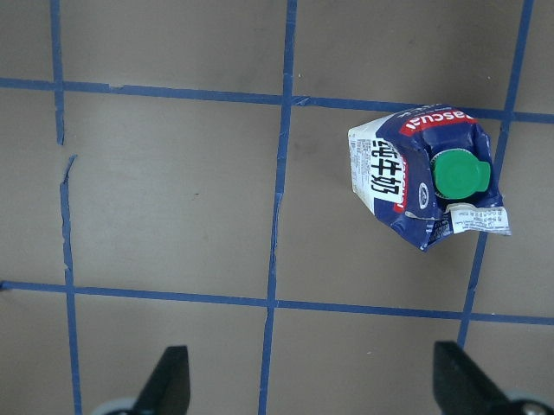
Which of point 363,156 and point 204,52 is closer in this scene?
point 363,156

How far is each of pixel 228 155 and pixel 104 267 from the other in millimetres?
202

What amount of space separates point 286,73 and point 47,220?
319mm

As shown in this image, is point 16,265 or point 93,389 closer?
point 16,265

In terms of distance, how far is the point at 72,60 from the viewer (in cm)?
42.1

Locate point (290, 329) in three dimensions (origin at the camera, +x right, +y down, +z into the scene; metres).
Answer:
(0.014, 0.150, 0.495)

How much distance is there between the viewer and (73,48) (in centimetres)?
41.8

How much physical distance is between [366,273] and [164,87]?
0.308 m

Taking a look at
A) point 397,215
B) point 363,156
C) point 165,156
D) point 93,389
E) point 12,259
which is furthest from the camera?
point 93,389

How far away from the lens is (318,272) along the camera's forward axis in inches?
18.70

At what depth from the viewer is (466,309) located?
48.4 centimetres

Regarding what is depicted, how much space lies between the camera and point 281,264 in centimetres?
47.3

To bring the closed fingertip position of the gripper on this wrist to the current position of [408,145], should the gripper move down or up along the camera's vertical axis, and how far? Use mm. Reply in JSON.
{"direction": "up", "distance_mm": 99}

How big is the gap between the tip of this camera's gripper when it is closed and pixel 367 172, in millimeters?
225

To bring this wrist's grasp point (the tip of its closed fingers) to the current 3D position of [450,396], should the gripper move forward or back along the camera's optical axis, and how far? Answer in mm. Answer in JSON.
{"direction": "back", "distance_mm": 29}

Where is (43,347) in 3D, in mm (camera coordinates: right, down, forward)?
(-297, 176, 506)

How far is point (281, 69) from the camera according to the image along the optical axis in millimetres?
420

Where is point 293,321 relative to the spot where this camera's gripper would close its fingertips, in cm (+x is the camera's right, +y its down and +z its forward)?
(0.6, 8.1, 33.1)

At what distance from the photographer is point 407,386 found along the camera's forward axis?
513 mm

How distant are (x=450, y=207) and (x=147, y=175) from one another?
0.321 meters

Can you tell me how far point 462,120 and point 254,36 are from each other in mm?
237

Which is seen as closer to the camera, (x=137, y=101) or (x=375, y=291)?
(x=137, y=101)

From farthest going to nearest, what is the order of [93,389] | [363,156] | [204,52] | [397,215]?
[93,389], [204,52], [363,156], [397,215]

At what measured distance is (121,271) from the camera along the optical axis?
0.478 m

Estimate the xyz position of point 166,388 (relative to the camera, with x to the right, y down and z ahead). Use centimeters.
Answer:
(-3.3, 5.3, 11.7)

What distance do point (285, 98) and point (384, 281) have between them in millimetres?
240

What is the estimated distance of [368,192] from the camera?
357 mm
